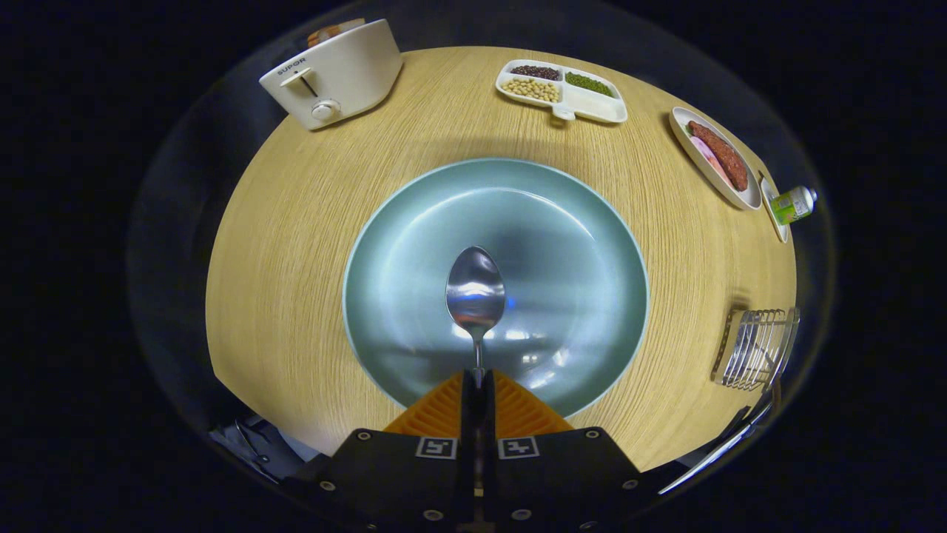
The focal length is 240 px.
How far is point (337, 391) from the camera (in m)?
0.183
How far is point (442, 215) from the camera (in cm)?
18.3
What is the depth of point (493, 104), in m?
0.214
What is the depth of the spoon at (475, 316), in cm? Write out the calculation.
Actual span ≈ 3.5 cm
Opposite edges: (457, 324), (505, 306)
Span in the image = √((505 - 457)² + (324 - 306)²) = 51 px
Depth = focal length · actual span / span in the image = 240 · 3.5 / 51 = 16.5 cm
